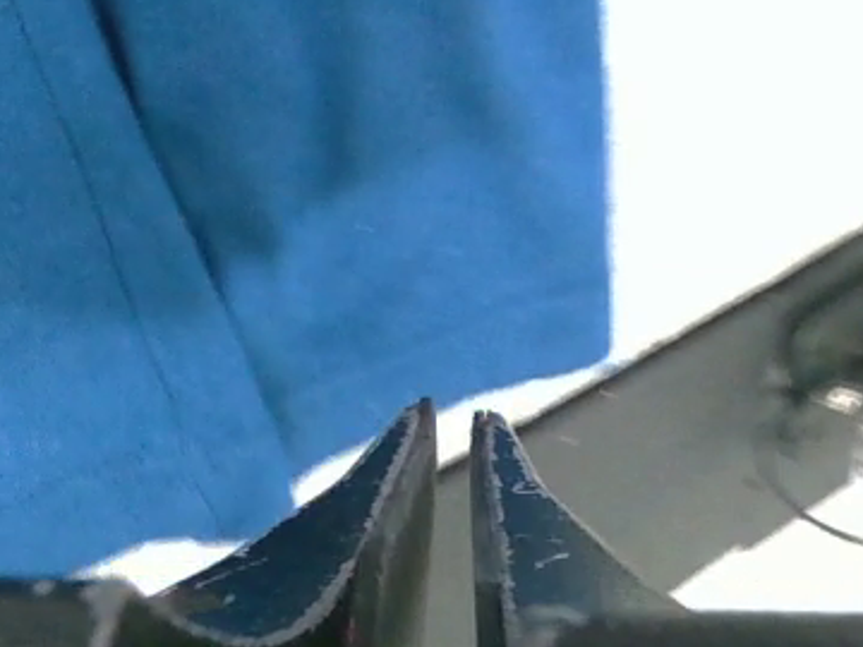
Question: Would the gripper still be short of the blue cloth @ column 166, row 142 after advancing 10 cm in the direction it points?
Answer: no

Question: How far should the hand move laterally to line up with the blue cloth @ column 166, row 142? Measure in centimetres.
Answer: left by 5.4 cm

